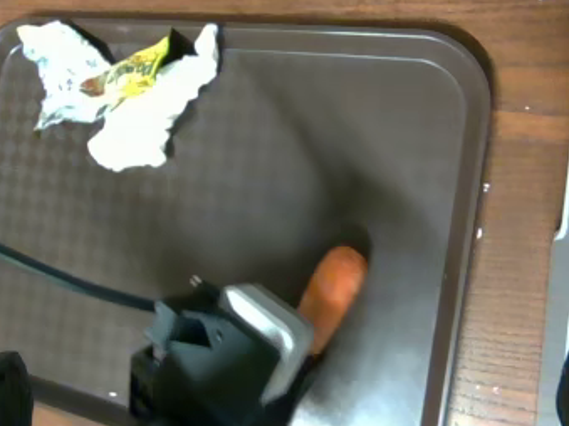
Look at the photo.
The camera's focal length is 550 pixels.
Which is farther out, point column 460, row 7 or point column 73, row 151?
Point column 73, row 151.
What's the length of the vector from point column 178, row 197 to point column 370, row 354?
~17.4 cm.
What's the camera depth reading for point column 363, row 14?
~35.9 cm.
Is point column 407, row 135 farther from the camera than point column 178, row 197? Answer yes or no.
No.
Estimate how far from the lens point column 370, row 354 is.
~35.1 cm.
So how far away from us is point column 475, row 93 in this picture?
~33.2 cm.
Using depth, how far is point column 460, row 7 from point column 407, row 135?
~8.7 cm.
Using depth, how far is point column 73, row 151 from point column 475, row 93?
~30.5 cm.
